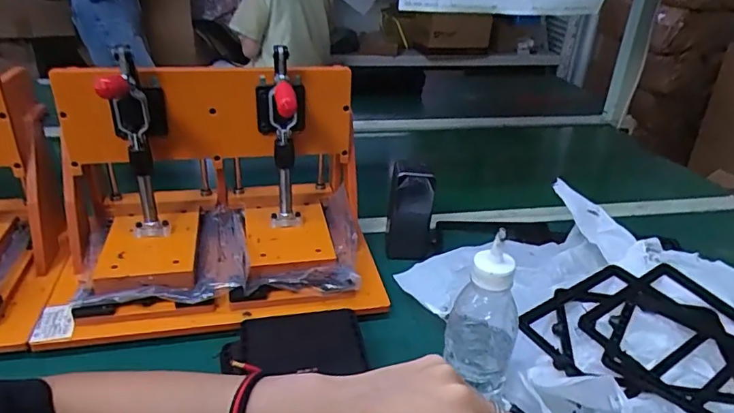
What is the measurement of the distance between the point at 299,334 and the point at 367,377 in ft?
0.710

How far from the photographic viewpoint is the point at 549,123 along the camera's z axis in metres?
1.317

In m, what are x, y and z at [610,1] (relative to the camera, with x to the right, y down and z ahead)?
(1.120, -0.942, 2.402)

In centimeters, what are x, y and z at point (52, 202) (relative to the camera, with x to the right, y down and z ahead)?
(-41.9, -0.6, 69.4)

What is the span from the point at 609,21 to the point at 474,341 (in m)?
2.525

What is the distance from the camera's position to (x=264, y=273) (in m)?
0.601

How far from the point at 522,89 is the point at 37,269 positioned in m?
1.334

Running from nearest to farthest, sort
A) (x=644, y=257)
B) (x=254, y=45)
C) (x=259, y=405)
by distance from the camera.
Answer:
1. (x=259, y=405)
2. (x=644, y=257)
3. (x=254, y=45)

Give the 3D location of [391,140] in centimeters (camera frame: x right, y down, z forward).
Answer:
(6.2, -16.6, 130.9)

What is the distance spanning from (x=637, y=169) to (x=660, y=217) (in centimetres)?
57.7

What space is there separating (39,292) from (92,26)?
1843mm

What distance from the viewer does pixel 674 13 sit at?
2159mm

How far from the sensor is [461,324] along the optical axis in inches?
18.55

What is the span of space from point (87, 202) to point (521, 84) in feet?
4.088

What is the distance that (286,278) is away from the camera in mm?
597

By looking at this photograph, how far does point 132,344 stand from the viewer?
1.841ft

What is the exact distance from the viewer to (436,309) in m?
0.606

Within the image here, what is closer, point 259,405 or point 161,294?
point 259,405

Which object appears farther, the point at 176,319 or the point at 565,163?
the point at 565,163

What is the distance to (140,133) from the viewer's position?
0.577 meters

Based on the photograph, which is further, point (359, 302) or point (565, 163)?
point (565, 163)

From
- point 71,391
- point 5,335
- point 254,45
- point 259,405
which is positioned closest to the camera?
point 259,405

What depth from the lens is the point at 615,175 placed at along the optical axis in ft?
4.600
